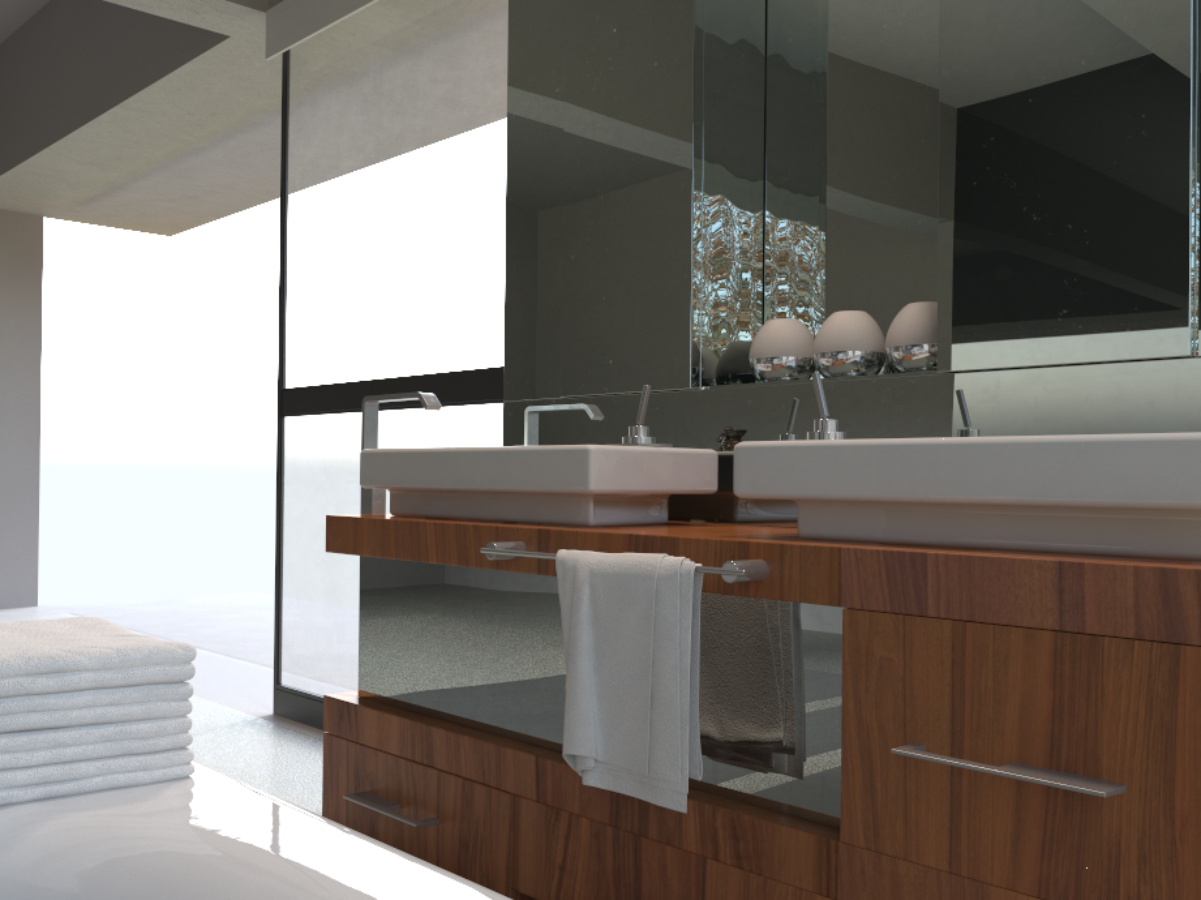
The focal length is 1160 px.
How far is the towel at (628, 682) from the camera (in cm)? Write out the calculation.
Opposite edges: (628, 553), (632, 797)
Physical span: about 37.2 cm
Span in the image = sqrt((632 - 628)^2 + (797 - 553)^2) = 244 px
Depth = focal length * physical span / span in the image = 1160 * 37.2 / 244 = 176.9 cm
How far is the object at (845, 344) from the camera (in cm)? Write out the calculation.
Opposite edges: (813, 344), (885, 344)
Physical span: about 13.8 cm
Span in the image = 885 - 813 = 72 px
Depth = focal length * physical span / span in the image = 1160 * 13.8 / 72 = 222.3 cm
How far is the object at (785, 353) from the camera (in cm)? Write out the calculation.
Opposite edges: (749, 349), (813, 349)
Physical span: about 12.8 cm
Span in the image = 813 - 749 = 64 px
Depth = focal length * physical span / span in the image = 1160 * 12.8 / 64 = 232.0 cm
